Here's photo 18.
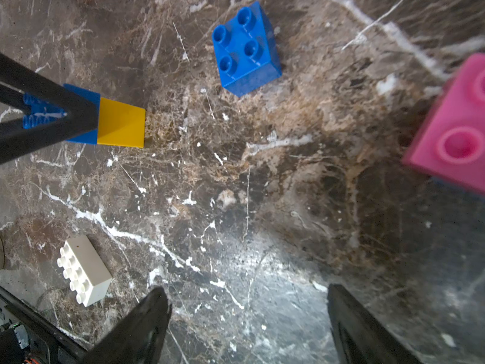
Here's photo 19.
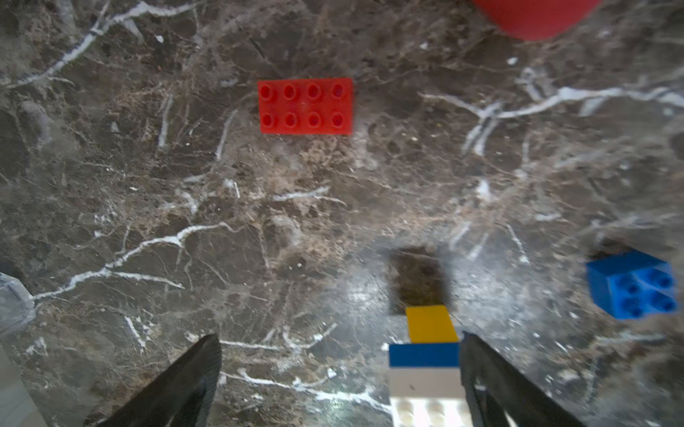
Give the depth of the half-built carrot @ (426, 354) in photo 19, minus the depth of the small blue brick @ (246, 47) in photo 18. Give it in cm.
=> 4.8 cm
